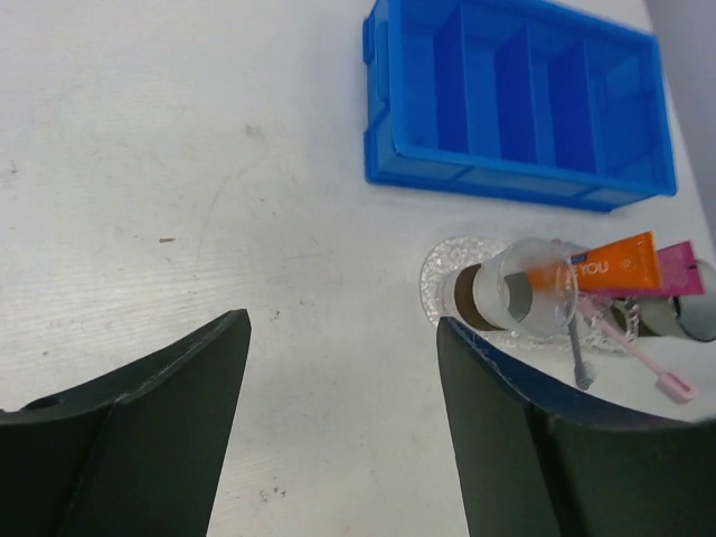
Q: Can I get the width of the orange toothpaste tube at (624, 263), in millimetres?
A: 38
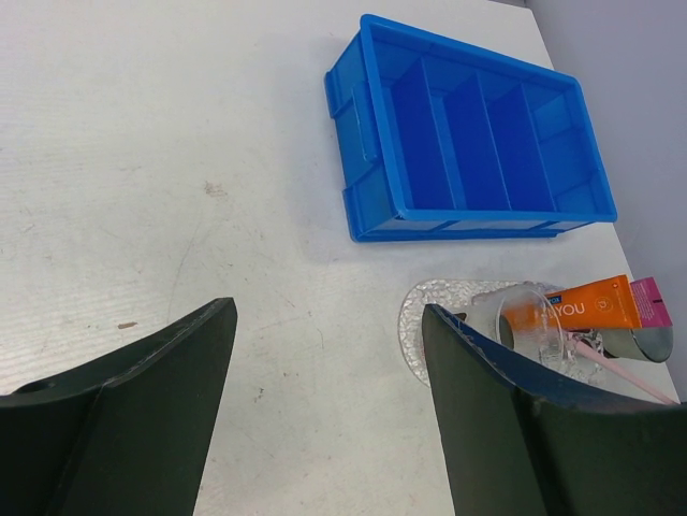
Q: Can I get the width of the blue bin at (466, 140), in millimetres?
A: 206
